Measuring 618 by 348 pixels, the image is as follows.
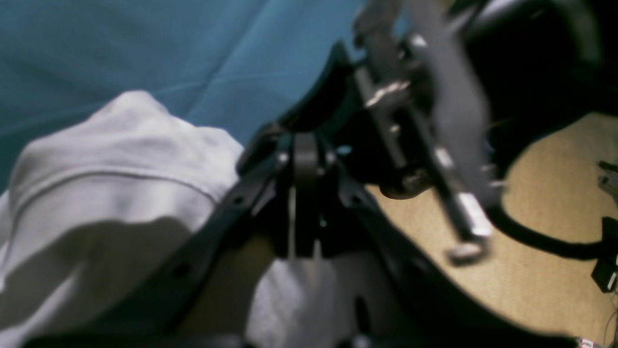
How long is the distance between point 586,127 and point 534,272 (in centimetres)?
90.8

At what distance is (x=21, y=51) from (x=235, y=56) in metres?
0.168

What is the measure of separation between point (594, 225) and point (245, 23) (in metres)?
1.771

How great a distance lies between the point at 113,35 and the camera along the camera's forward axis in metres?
0.245

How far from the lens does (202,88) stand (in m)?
0.268

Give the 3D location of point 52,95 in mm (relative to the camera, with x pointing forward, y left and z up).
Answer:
(216, 196, 60)

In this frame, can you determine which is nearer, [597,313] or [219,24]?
[219,24]

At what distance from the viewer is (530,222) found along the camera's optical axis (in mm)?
1251

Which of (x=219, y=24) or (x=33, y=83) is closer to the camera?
(x=33, y=83)

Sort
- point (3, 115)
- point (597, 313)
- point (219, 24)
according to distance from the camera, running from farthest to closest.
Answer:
point (597, 313) > point (219, 24) > point (3, 115)

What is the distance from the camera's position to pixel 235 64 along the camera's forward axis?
0.287 meters

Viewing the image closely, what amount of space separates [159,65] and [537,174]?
161.7 cm

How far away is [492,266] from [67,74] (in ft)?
4.500

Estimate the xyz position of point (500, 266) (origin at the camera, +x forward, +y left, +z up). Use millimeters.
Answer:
(1153, -767, -372)

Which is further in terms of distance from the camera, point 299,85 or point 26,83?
point 299,85

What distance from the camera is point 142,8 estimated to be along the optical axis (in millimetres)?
262

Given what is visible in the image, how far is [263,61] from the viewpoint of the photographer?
298mm

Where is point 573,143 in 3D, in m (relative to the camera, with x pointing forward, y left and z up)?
(1.463, -1.332, 0.154)

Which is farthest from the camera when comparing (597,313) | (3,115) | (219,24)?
(597,313)

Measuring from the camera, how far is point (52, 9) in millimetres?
235

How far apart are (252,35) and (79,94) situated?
0.547 feet

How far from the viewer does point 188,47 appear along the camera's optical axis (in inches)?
10.80

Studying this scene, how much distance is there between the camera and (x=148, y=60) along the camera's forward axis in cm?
25.2
